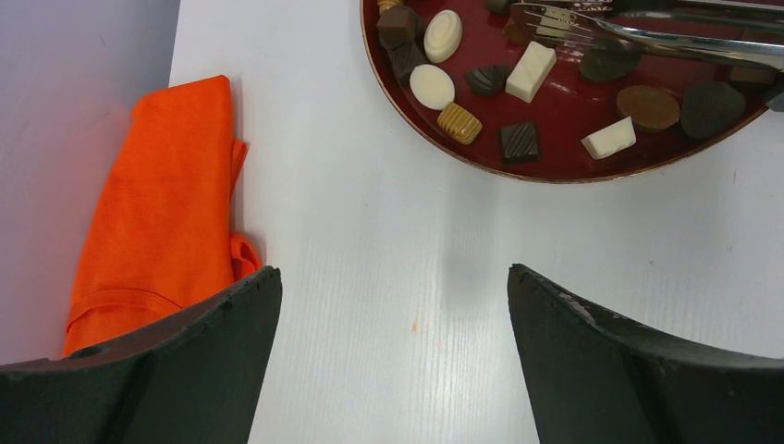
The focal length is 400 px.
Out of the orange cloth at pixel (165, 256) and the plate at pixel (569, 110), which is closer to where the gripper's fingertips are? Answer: plate
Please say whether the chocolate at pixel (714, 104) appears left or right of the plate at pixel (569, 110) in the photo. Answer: right
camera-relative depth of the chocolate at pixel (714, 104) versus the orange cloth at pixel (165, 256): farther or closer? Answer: closer
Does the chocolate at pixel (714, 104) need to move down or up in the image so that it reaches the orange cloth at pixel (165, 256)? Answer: down
